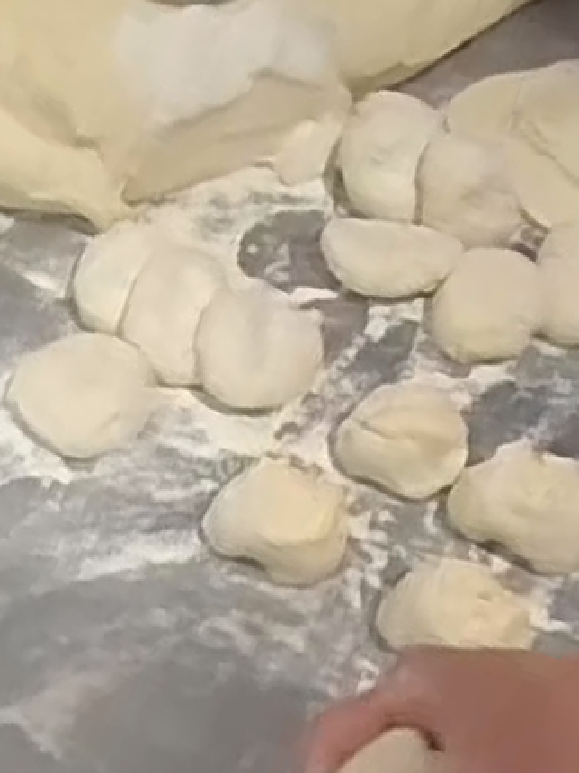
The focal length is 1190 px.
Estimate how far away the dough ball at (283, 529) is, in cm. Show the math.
Endpoints: (213, 496), (344, 557)
True span ≈ 6.5 cm
Span in pixels = √((344 − 213)² + (557 − 496)²) = 145 px
Distance from the camera = focal length × true span / span in pixels = 1190 × 6.5 / 145 = 53.3 cm
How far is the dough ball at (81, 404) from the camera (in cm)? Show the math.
Endpoints: (5, 396), (156, 396)
True span ≈ 7.3 cm
Span in pixels = 156 − 5 = 151 px
Distance from the camera = focal length × true span / span in pixels = 1190 × 7.3 / 151 = 57.5 cm
